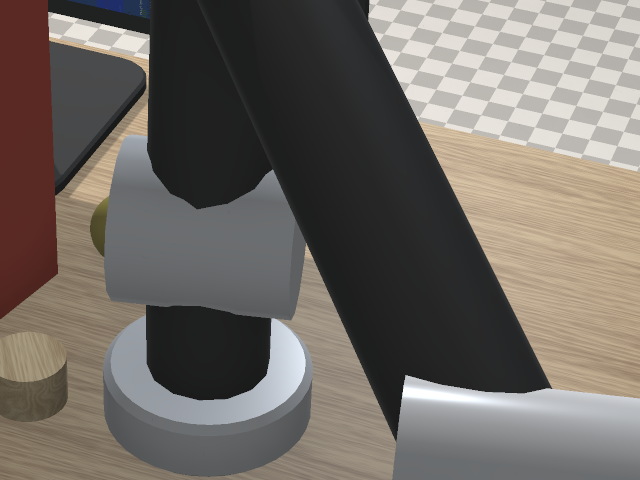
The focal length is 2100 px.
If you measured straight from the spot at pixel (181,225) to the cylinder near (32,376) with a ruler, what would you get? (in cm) 14 centimeters
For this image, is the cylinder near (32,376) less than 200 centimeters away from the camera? yep
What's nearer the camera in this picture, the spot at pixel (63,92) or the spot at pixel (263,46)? the spot at pixel (263,46)
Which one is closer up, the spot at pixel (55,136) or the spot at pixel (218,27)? the spot at pixel (218,27)
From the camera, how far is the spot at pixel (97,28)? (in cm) 286 centimeters
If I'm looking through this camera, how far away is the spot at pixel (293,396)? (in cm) 107 centimeters
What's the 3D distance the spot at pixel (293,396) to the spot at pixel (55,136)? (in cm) 31 centimeters
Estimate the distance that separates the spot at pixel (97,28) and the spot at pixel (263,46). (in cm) 201 centimeters
